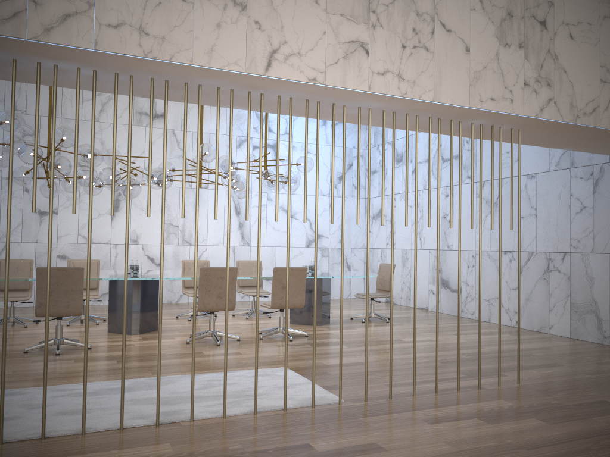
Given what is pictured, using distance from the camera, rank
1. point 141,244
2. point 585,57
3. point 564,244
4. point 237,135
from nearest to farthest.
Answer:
point 585,57
point 564,244
point 141,244
point 237,135

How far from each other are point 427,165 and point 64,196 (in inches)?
291

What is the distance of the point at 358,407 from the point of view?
166 inches

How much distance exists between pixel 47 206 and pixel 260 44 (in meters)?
8.21

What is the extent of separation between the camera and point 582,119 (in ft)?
16.7

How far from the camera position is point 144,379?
4900 millimetres

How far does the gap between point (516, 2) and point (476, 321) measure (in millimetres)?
6019

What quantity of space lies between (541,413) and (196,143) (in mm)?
9231

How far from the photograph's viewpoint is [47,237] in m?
10.4

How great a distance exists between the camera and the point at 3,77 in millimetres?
3935

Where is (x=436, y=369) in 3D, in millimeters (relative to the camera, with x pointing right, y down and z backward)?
(1160, 1244, -4665)

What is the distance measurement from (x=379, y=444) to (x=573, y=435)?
1.39 metres

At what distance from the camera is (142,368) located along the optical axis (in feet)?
17.7

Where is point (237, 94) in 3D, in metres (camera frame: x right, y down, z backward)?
(-0.55, -1.09, -4.30)

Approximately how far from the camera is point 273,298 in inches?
281

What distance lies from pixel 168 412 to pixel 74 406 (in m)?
0.75

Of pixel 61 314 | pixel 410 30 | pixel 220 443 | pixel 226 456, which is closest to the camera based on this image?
pixel 226 456

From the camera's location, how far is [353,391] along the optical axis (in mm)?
4665

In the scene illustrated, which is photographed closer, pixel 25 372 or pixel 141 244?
pixel 25 372

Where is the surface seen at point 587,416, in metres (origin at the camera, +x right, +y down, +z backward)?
(2.19, 1.46, -4.09)

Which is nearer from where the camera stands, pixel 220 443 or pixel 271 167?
pixel 220 443

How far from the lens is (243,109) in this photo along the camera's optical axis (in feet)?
15.6

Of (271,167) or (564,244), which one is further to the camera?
(271,167)
